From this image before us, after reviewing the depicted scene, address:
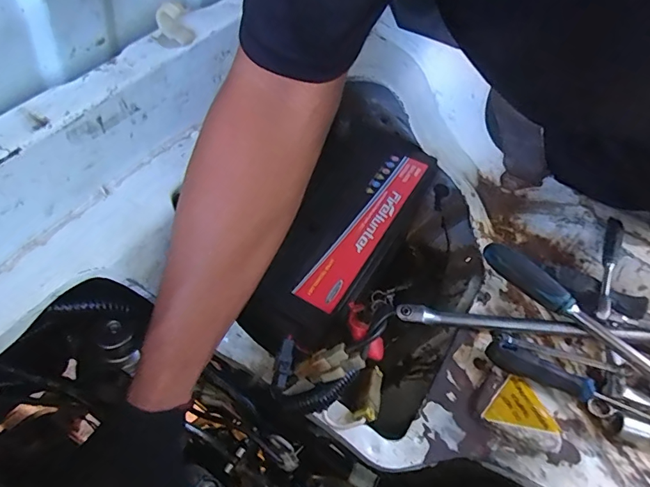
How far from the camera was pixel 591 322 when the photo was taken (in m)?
0.481

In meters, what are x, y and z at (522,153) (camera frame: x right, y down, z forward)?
(0.236, -0.109, 0.560)

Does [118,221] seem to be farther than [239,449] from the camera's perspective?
No

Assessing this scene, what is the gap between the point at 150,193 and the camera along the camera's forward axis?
35.1 centimetres

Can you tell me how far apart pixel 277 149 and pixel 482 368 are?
0.326 m

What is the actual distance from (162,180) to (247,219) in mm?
98

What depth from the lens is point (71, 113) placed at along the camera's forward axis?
0.981 feet

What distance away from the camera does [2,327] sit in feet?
0.881

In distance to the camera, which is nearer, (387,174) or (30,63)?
(30,63)

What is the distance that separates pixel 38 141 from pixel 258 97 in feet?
0.493

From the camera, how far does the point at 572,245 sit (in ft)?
1.893

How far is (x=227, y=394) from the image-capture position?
1.375 ft

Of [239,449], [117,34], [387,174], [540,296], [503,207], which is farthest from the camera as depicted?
[503,207]

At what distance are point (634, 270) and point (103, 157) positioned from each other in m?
0.575

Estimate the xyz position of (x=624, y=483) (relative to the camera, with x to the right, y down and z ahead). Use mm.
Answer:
(259, 209, 412)

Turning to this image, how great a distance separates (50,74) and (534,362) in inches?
19.68

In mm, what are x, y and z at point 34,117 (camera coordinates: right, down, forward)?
(-200, -87, 291)

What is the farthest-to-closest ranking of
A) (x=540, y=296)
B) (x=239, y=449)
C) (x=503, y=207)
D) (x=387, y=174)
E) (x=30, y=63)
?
(x=503, y=207) → (x=387, y=174) → (x=540, y=296) → (x=239, y=449) → (x=30, y=63)

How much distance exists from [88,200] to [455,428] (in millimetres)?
391

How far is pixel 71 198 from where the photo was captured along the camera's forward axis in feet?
1.059

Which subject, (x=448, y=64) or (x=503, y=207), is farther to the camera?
(x=503, y=207)

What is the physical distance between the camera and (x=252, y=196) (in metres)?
0.315

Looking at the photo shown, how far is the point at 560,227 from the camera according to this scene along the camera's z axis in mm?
588
